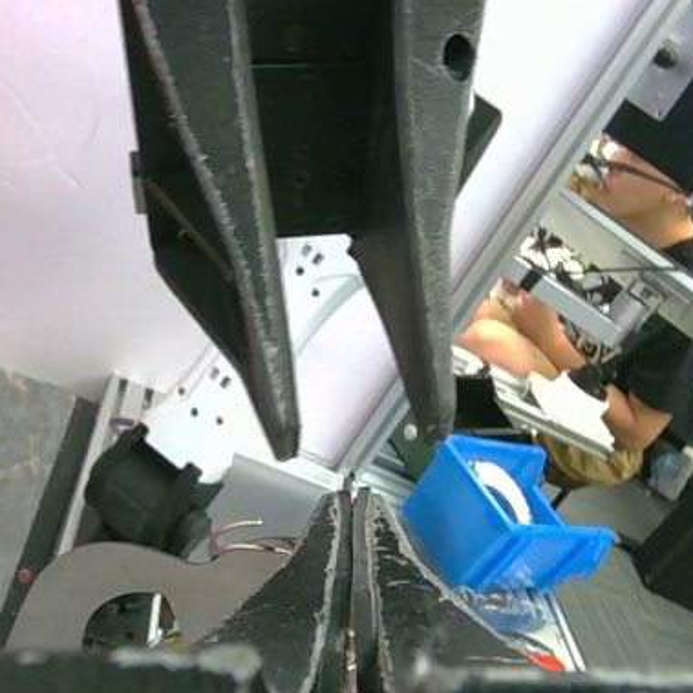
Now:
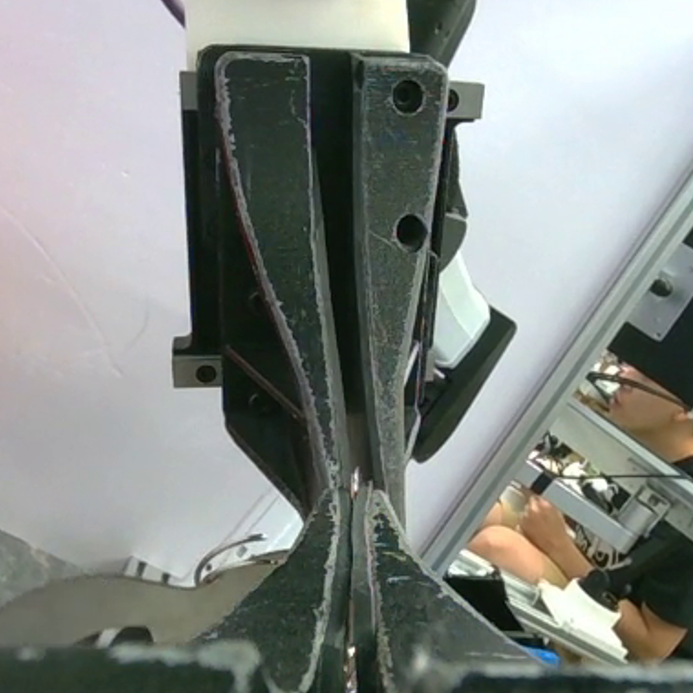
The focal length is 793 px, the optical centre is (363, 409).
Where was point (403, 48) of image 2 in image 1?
out of view
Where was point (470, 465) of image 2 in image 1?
[458, 261]
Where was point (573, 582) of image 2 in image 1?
[563, 374]
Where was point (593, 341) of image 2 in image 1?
[588, 122]
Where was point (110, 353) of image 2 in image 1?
[61, 160]
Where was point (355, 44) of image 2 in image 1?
out of view
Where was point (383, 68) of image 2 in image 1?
moved
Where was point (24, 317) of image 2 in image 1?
out of view
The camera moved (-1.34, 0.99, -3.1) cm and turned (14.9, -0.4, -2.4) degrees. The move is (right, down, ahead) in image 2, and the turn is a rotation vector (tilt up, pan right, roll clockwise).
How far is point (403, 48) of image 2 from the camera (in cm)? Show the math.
Same point in image 1: out of view, so can't triangulate
Depth by eye ~ 21.0 cm
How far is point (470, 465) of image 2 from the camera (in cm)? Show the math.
Same point in image 1: (458, 261)
Lens distortion: small
Corrected for the turn = (458, 261) rotated by (-14.9, 0.4, 2.4) degrees = (464, 473)
Disparity in y = 473 - 465 = 8 px, too small to triangulate
Depth by eye ~ 87.9 cm
